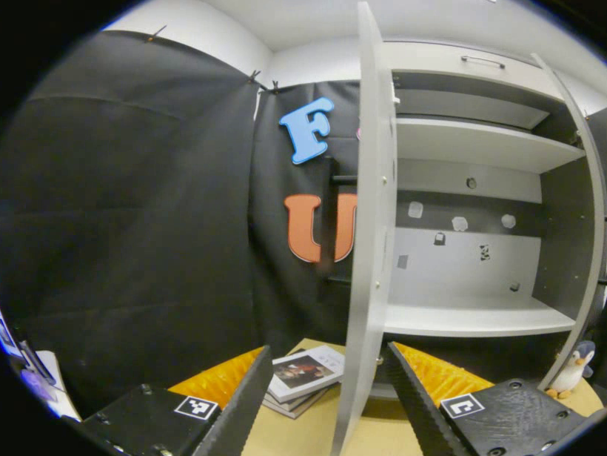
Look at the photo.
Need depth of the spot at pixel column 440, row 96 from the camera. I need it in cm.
~45.4cm
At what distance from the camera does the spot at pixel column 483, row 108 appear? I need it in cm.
~43.7cm
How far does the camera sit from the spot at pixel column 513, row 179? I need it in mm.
~472mm
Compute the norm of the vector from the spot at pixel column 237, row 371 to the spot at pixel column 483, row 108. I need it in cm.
~78.5cm
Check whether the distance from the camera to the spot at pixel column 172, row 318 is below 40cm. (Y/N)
N
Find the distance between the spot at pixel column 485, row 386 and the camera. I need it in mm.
~57mm
